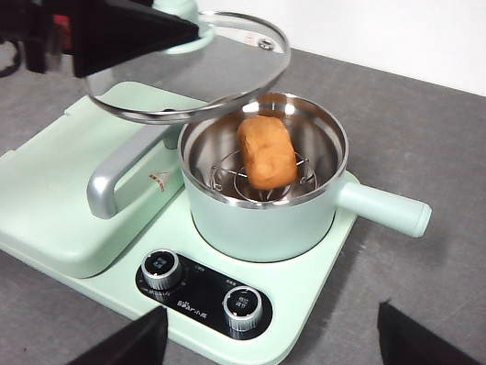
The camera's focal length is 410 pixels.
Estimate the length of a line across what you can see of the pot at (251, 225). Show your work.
Physical size ≈ 15.3 cm
Edge pixels: (290, 94), (315, 244)
Apparent size = √((315 − 290)² + (244 − 94)²) = 152 px
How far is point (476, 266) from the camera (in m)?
0.462
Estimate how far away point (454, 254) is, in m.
0.472
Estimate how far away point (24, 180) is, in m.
0.416
